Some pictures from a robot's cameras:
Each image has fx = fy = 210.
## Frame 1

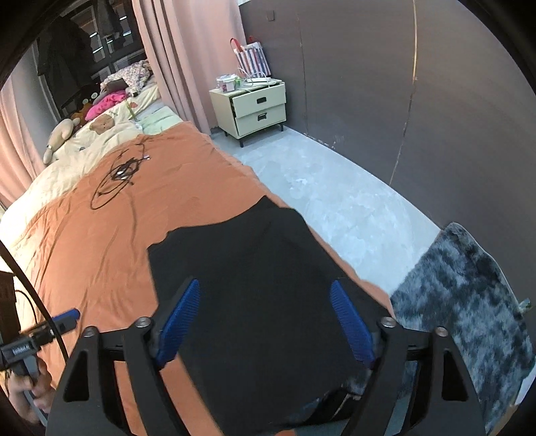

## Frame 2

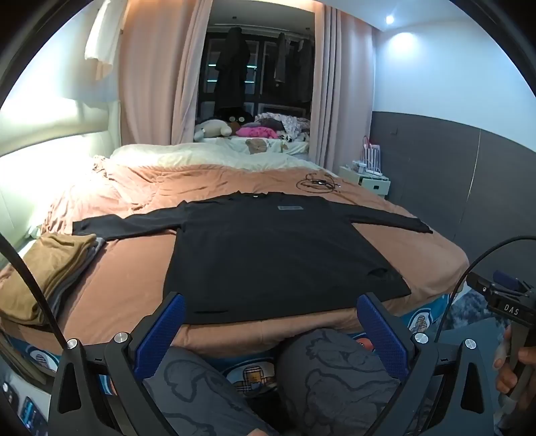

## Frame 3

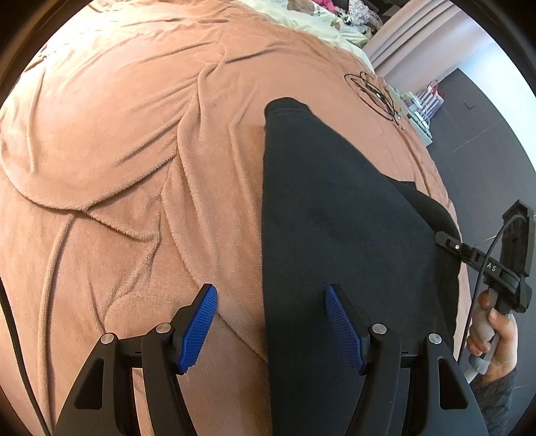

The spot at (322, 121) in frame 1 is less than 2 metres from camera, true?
Yes.
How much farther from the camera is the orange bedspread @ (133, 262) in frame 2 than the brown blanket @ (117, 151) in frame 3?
0.29 metres.
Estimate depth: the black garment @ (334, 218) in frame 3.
About 0.15 metres.
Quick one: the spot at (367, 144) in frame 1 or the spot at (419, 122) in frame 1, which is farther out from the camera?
The spot at (367, 144) in frame 1.
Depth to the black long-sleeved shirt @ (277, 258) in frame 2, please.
About 0.47 metres.
